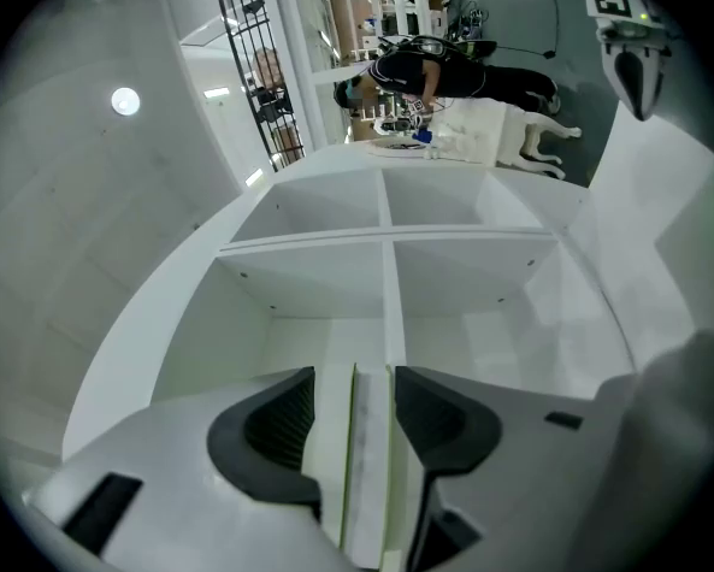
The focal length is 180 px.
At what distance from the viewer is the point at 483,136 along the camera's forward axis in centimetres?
90.9

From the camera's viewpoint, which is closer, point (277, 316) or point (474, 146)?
point (277, 316)

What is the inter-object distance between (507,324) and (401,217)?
1.395 feet

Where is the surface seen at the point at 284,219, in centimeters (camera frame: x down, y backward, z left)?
(-20.8, -52.7, 22.8)

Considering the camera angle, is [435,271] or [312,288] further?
[312,288]

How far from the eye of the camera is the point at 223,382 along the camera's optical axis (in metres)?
0.281

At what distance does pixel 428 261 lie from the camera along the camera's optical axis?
0.922 feet

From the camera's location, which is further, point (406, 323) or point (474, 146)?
point (474, 146)

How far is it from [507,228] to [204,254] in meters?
1.136

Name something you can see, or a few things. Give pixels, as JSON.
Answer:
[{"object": "book", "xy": [369, 453]}]

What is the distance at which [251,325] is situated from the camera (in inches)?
15.28

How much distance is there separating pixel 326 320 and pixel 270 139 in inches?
202.37

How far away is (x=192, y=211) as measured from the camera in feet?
10.989

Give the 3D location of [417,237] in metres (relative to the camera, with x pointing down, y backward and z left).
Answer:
(-0.069, -0.250, -0.087)

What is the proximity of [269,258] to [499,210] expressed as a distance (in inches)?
20.95

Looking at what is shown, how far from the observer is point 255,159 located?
12.957 feet

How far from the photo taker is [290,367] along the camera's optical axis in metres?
0.396

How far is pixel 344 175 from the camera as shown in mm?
437
